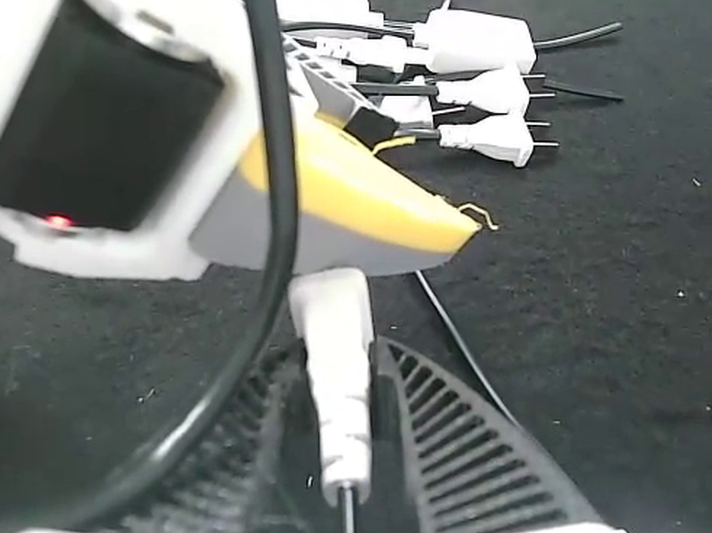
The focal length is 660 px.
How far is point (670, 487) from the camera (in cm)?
19.6
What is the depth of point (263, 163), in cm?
10.7
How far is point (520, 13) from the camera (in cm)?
34.4
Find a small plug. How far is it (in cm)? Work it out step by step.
Pixel: (334, 320)
Endpoints: (325, 270), (352, 487)
Size in pixels = √((352 − 325)² + (487 − 270)²) = 219 px
True size ≈ 3.9 cm
Distance = focal length × true size ÷ size in pixels = 660 × 3.9 ÷ 219 = 11.8 cm
